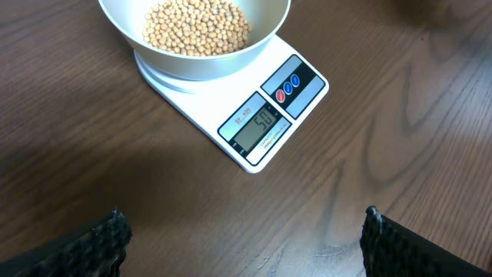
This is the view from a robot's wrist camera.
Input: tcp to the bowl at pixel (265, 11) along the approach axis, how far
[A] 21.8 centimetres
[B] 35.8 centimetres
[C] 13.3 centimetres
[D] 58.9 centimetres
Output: [A]
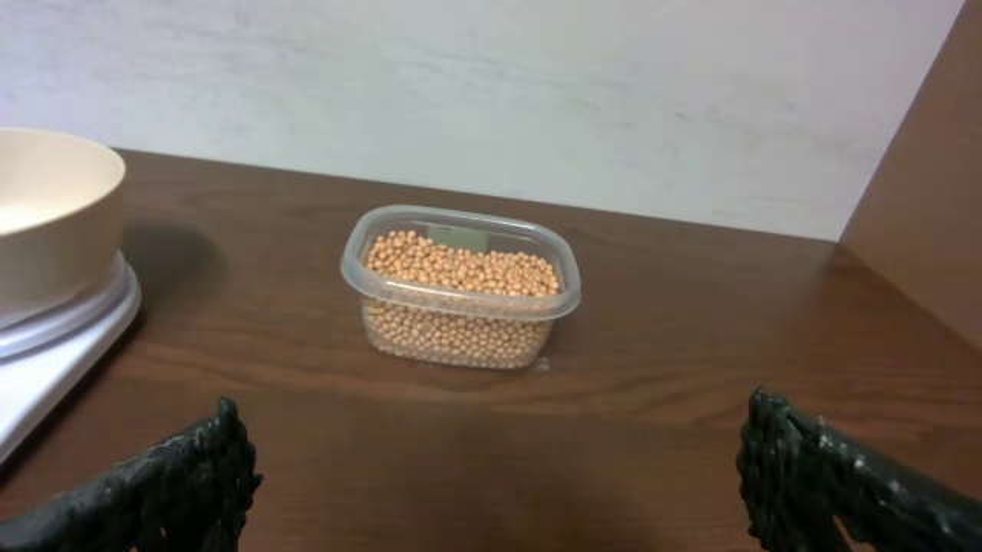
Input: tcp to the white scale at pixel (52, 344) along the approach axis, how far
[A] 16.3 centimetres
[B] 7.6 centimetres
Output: [A]
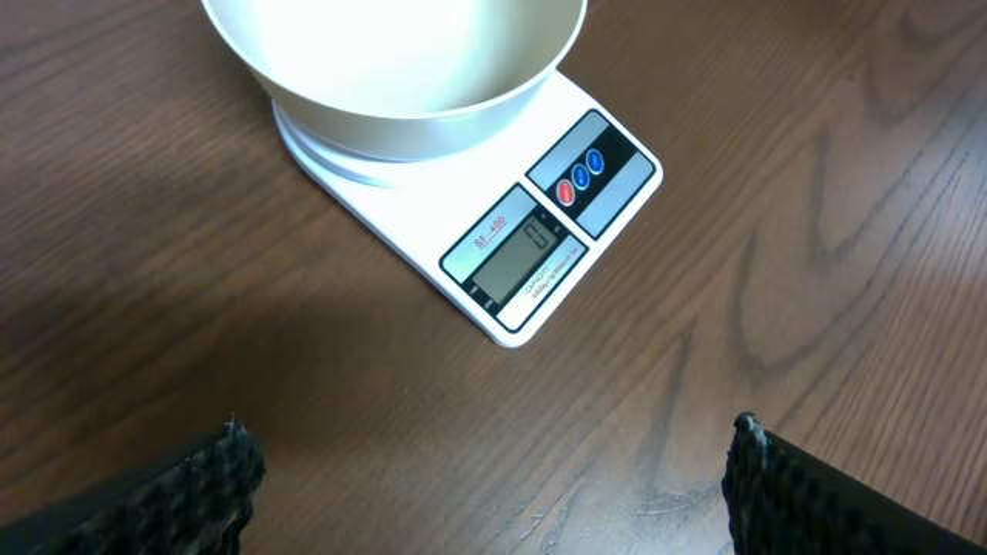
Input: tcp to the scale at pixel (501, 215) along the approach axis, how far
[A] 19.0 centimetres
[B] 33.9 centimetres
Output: [A]
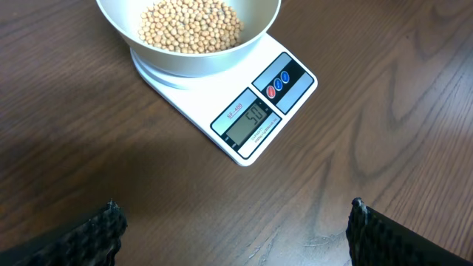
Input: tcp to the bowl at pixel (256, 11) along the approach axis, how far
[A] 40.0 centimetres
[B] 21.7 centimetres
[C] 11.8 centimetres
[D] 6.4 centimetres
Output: [B]
